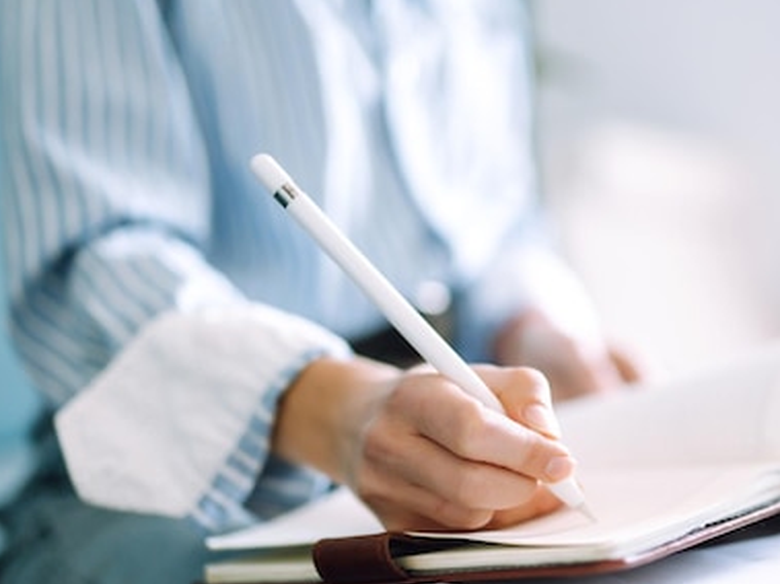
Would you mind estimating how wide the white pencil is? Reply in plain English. Maybe 0.8 cm.
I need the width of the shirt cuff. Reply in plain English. 11.9 cm, roughly.
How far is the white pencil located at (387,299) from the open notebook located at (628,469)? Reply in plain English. It's about 15.1 cm.
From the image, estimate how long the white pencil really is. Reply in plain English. That's around 17.2 cm.
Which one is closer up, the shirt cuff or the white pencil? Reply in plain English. The white pencil is closer.
